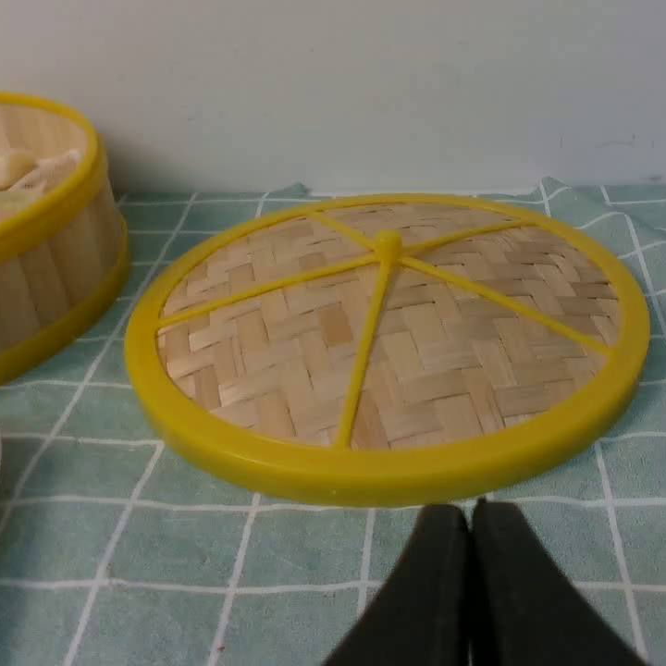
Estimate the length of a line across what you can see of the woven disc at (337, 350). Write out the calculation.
Actual size ≈ 24.5 cm
Endpoints: (128, 357), (646, 342)
Size in pixels = √((646 - 128)² + (357 - 342)²) = 518 px
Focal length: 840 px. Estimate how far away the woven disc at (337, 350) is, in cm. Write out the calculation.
Distance = focal length · actual size / size in pixels = 840 · 24.5 / 518 = 39.7 cm
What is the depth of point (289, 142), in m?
0.568
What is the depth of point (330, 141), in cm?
56.7
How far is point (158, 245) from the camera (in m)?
0.523
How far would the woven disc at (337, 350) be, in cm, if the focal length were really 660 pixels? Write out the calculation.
Distance = focal length · actual size / size in pixels = 660 · 24.5 / 518 = 31.2 cm
